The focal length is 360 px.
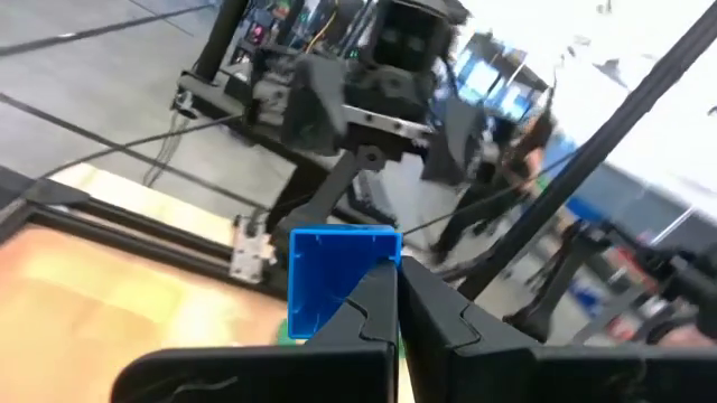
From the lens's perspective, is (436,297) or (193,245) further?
(193,245)

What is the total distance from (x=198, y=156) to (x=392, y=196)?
74.98 inches

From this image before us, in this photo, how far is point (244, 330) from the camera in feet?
1.830

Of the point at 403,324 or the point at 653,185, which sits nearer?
the point at 403,324

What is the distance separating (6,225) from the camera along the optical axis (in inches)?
17.77

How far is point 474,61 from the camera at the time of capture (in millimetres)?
4783

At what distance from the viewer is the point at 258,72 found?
9.39 inches

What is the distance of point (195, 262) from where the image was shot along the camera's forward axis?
0.591 meters

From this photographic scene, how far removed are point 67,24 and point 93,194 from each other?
348.0 centimetres

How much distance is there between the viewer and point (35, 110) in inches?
77.59

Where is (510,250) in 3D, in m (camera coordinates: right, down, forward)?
(0.282, 0.085, 0.686)

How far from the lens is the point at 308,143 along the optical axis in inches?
8.80

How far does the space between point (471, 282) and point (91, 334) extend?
24.10 inches

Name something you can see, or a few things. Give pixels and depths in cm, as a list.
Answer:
- blue brick (335,279): 11.2 cm

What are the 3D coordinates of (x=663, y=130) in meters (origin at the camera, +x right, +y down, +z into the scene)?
(3.584, -0.889, 4.254)

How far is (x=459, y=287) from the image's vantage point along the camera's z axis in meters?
0.731

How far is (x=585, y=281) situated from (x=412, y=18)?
389.1cm

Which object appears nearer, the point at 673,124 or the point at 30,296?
the point at 30,296
